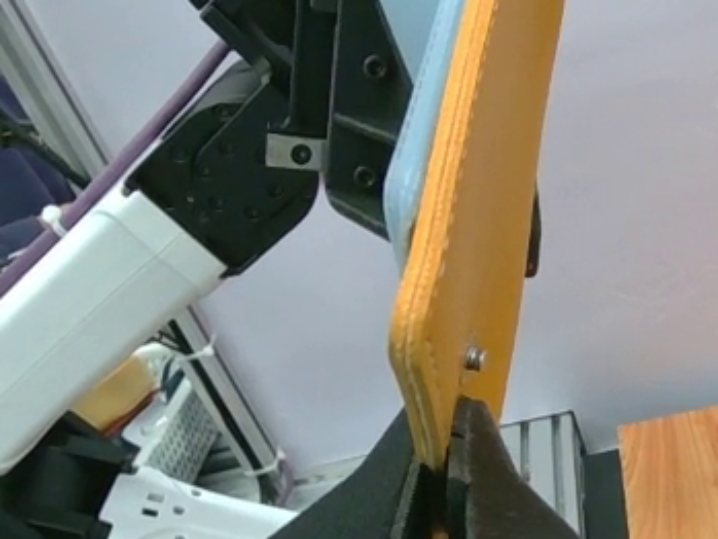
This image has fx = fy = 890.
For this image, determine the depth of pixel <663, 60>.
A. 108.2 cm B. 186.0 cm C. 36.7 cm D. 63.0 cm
D.
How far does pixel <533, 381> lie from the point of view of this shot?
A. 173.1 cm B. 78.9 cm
B.
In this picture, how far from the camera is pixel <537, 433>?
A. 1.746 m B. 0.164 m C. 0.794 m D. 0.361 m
C.
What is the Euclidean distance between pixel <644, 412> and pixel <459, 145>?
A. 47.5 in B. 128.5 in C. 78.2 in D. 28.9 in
D.
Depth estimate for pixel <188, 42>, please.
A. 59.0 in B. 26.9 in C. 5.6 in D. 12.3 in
B.
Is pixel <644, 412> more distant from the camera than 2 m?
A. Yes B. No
B.
